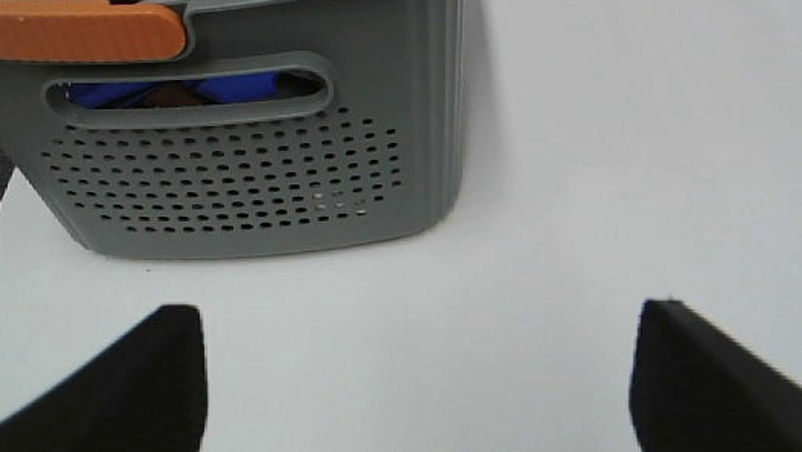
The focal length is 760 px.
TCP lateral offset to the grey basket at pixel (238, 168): 3.3 in left
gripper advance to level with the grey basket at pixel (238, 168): 9.6 in
